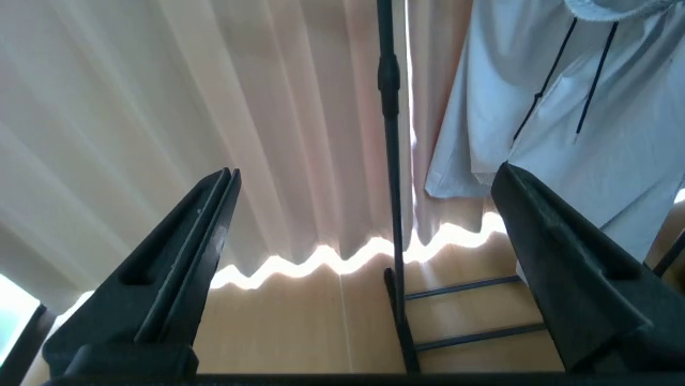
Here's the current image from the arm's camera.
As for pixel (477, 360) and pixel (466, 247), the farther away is pixel (466, 247).
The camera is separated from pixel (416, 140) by 935mm.
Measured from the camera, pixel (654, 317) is 108mm away.
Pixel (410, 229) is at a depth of 1182mm.
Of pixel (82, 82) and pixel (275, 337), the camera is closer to pixel (82, 82).
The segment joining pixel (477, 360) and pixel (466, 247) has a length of 385mm.
